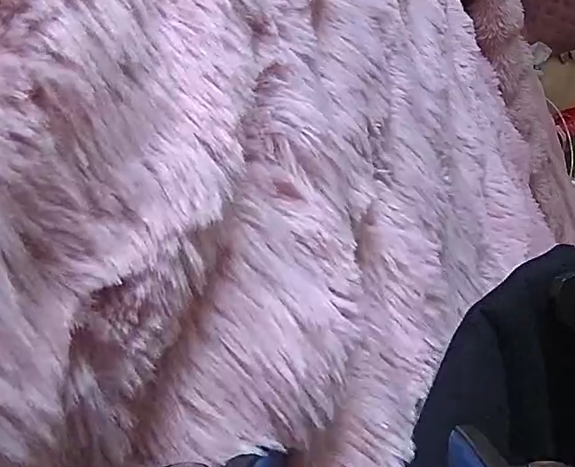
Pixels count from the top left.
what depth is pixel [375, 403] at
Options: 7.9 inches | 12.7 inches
7.9 inches
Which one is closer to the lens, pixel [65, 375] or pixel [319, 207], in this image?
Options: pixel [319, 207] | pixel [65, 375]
pixel [65, 375]
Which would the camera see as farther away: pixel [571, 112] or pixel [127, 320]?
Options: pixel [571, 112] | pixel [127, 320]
pixel [571, 112]
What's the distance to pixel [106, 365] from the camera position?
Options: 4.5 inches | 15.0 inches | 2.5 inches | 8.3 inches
4.5 inches
